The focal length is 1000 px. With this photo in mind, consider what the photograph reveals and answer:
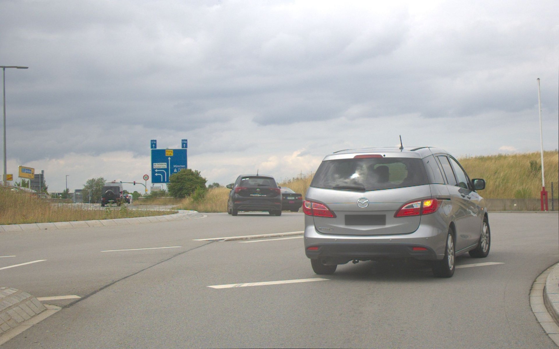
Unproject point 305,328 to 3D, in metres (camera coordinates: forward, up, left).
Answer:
(8.75, -1.38, -0.25)

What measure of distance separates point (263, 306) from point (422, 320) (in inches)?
65.8

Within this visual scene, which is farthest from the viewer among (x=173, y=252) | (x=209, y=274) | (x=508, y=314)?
(x=173, y=252)

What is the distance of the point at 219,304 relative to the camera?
10.0 m

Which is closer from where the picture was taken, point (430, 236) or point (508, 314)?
point (508, 314)

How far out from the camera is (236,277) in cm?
1217

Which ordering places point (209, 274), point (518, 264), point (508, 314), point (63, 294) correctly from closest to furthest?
point (508, 314), point (63, 294), point (209, 274), point (518, 264)

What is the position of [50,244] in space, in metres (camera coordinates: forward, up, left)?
(19.05, -1.39, 4.35)

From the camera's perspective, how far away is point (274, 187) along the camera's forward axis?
109 feet

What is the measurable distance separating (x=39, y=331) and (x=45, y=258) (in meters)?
7.15

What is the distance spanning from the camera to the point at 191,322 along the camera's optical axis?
8963mm

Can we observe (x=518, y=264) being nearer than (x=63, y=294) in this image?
No

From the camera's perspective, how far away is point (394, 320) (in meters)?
9.18

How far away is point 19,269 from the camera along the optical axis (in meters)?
13.8

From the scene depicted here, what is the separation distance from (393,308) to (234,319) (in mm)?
1655

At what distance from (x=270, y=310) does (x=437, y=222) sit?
2496 millimetres

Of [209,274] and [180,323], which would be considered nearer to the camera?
[180,323]

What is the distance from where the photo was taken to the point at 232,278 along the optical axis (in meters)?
12.2

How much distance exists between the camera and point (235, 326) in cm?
877

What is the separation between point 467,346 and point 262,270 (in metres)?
5.51

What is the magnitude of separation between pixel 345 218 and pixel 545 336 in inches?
136

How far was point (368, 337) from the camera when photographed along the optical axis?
27.0 ft

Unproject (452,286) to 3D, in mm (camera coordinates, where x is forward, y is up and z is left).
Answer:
(11307, -1300, -1975)
